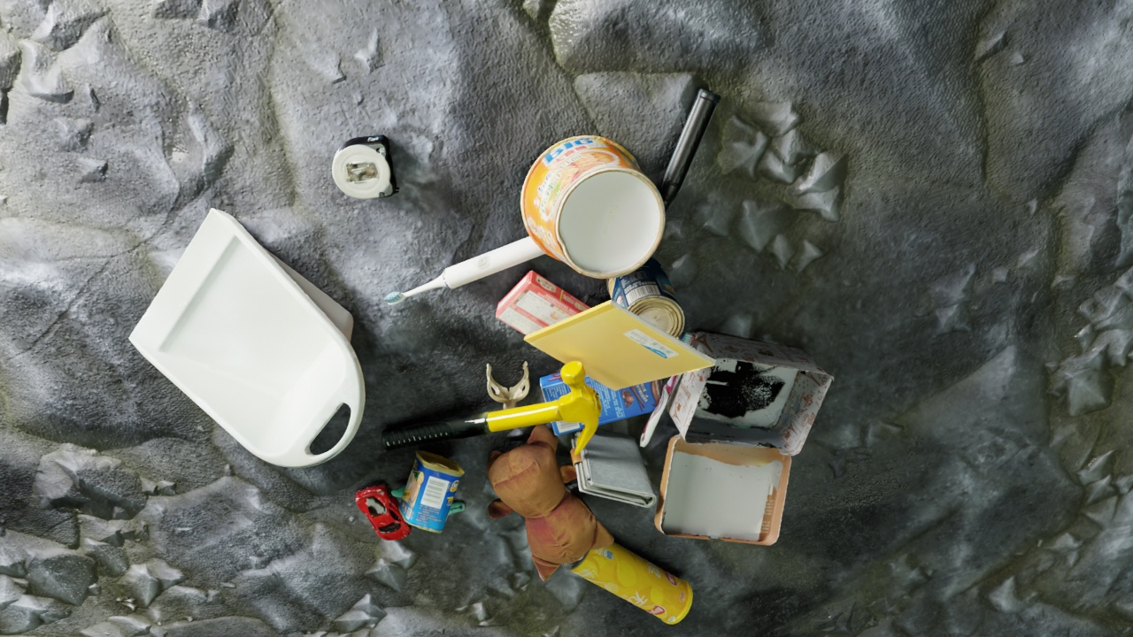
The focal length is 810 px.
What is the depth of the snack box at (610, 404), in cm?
108.2
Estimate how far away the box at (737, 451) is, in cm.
107.0
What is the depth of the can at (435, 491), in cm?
107.5
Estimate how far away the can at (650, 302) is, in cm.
96.7
